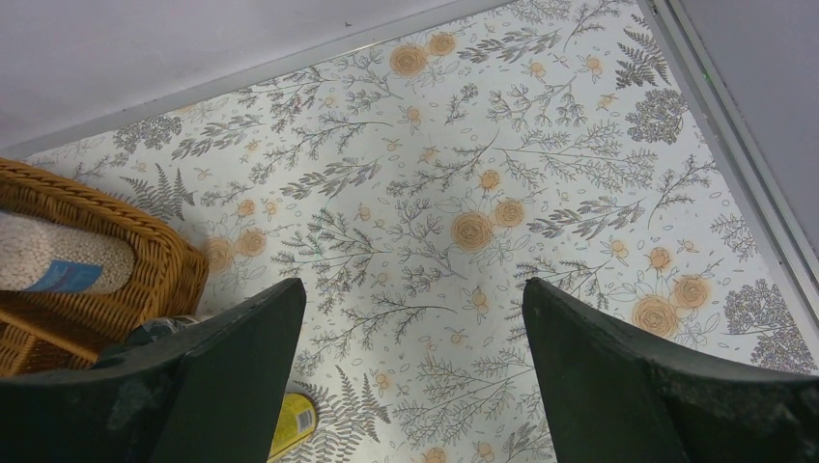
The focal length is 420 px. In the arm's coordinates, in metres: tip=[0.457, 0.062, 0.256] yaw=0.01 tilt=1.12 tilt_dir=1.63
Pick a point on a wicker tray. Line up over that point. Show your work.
Wicker tray: at (58, 327)
Where the gripper would land: (440, 319)
Gap right in the picture ~ -0.354 m
Gap up in the picture ~ -0.007 m
Picture right, in the arm's axes = (cos(yaw), sin(yaw)) = (cos(0.01), sin(0.01)) = (1.000, 0.010)
Picture up, in the arm's axes = (-sin(yaw), cos(yaw)) = (-0.010, 1.000)
Move = gap right * picture right + gap up * picture up = -0.354 * (1.000, 0.010) + (-0.007) * (-0.010, 1.000) = (-0.354, -0.011) m
Goal = tip + move = (0.457, 0.062) + (-0.354, -0.011) = (0.103, 0.051) m
Distance to move = sqrt((-0.354)**2 + (-0.011)**2) = 0.354 m
Lined up before moving (within 0.02 m)? 0.354 >= 0.02, so no
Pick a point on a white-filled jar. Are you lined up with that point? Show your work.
White-filled jar: at (58, 258)
Where the gripper would land: (440, 319)
Gap right in the picture ~ -0.308 m
Gap up in the picture ~ 0.046 m
Picture right, in the arm's axes = (cos(yaw), sin(yaw)) = (cos(0.01), sin(0.01)) = (1.000, 0.010)
Picture up, in the arm's axes = (-sin(yaw), cos(yaw)) = (-0.010, 1.000)
Move = gap right * picture right + gap up * picture up = -0.308 * (1.000, 0.010) + 0.046 * (-0.010, 1.000) = (-0.308, 0.043) m
Goal = tip + move = (0.457, 0.062) + (-0.308, 0.043) = (0.149, 0.105) m
Distance to move = sqrt((-0.308)**2 + 0.043**2) = 0.311 m
Lined up (within 0.02 m)? 0.311 >= 0.02, so no
